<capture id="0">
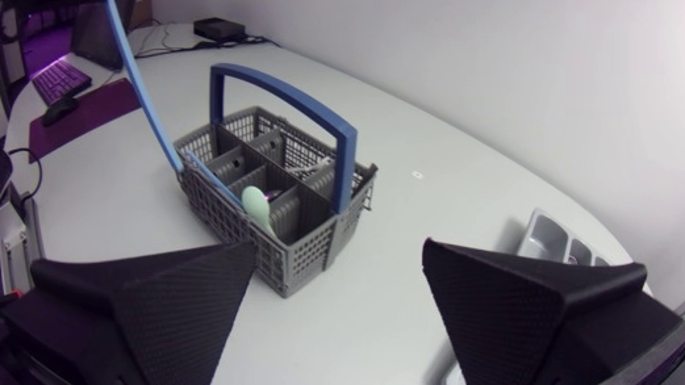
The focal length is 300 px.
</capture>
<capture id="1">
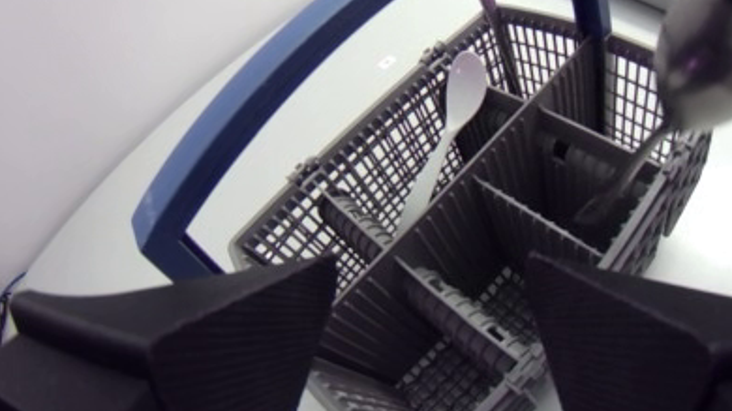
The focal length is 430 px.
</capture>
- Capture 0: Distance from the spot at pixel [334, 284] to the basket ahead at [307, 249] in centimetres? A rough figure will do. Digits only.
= 10
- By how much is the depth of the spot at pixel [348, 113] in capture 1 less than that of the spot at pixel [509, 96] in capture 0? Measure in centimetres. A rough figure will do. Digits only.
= 18
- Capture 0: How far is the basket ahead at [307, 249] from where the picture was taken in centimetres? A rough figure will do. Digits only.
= 29
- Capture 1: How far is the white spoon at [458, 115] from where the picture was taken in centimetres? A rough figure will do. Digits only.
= 21
